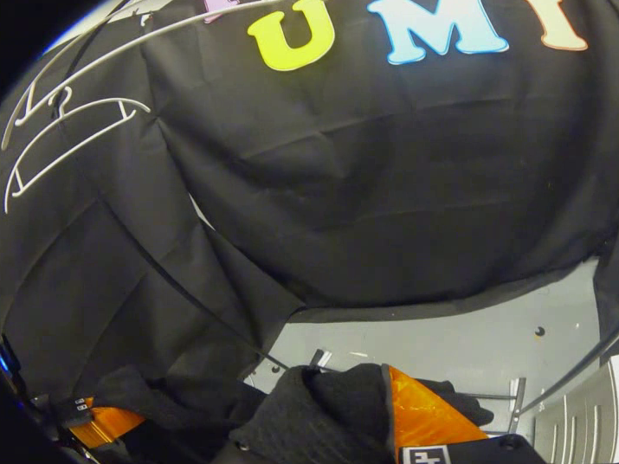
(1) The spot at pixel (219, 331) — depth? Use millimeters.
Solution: Roughly 1042mm.
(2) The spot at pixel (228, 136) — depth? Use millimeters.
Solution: Roughly 875mm.
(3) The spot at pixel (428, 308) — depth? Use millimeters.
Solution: Roughly 1000mm.
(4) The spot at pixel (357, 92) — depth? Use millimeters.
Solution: Roughly 679mm.
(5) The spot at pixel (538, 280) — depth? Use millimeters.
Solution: Roughly 833mm.
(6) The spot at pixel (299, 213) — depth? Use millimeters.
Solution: Roughly 944mm.
